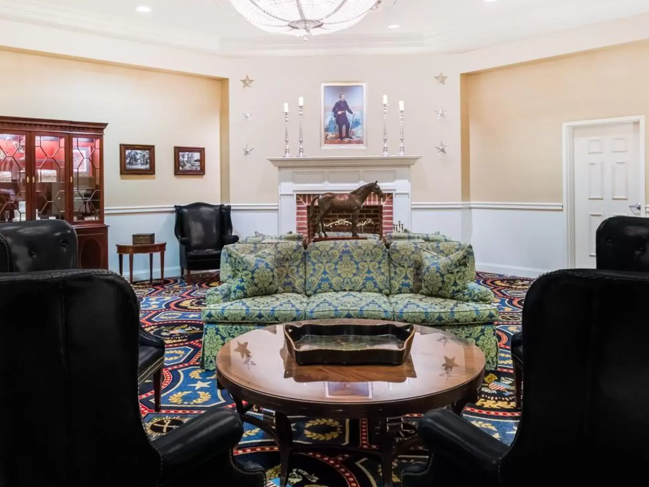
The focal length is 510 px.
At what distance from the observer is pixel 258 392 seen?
1.92 metres

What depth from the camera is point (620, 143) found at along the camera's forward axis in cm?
597

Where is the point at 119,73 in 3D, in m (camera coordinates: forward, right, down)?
(6.51, -2.64, -2.19)

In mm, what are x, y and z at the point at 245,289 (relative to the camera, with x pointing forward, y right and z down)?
(3541, -536, 311)

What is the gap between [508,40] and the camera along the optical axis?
6.37 meters

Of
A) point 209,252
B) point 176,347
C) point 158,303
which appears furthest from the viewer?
point 209,252

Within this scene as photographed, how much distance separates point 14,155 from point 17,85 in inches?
38.7

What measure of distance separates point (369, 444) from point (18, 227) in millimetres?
2135

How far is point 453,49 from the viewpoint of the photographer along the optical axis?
672 centimetres

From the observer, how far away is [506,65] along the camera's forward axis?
6522 mm

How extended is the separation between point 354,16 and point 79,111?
404cm

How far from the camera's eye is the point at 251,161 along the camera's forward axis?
7077mm

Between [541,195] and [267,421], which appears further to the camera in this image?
[541,195]

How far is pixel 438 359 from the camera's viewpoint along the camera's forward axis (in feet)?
7.41

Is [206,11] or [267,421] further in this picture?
[206,11]

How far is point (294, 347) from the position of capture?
2278 millimetres

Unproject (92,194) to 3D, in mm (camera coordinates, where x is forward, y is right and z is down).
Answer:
(6034, -2723, -587)

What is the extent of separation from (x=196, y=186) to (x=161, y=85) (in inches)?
56.7

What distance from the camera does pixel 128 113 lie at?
6625 millimetres

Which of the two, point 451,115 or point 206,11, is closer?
point 206,11

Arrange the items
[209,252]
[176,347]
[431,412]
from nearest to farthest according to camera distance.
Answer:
[431,412]
[176,347]
[209,252]

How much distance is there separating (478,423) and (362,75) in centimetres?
534

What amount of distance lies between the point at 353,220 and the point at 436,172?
230 centimetres
